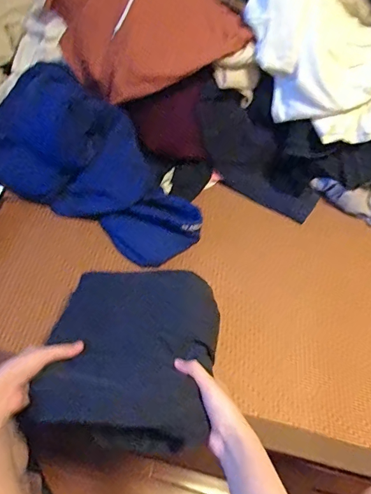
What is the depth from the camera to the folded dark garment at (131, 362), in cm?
56.8
